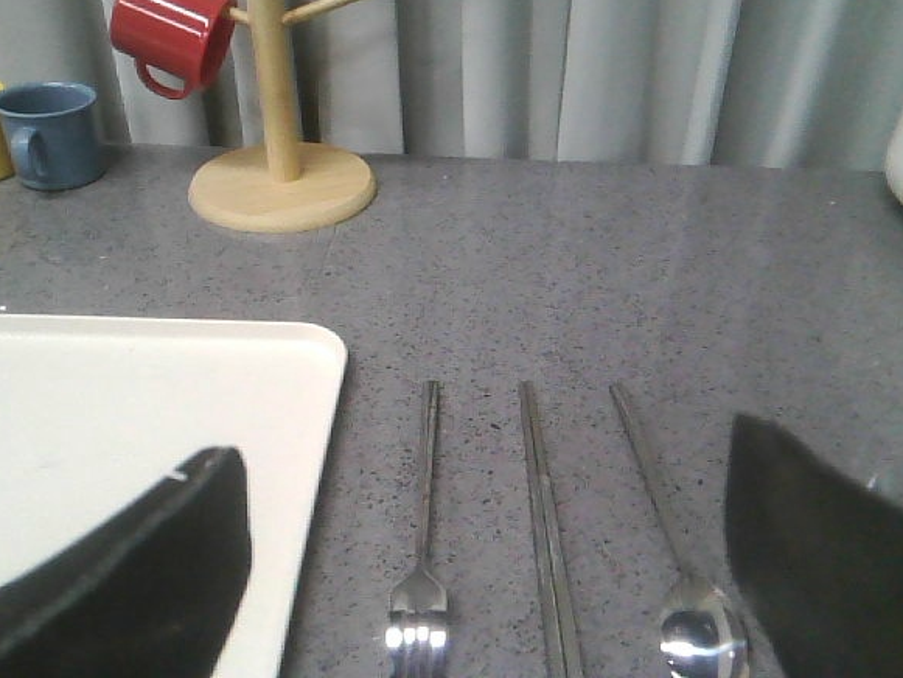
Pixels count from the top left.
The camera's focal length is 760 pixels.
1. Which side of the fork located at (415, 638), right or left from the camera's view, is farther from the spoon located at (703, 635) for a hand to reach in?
Left.
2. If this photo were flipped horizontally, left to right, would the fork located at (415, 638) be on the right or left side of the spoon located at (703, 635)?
Right.
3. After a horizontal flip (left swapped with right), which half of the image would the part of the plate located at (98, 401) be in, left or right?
Right.
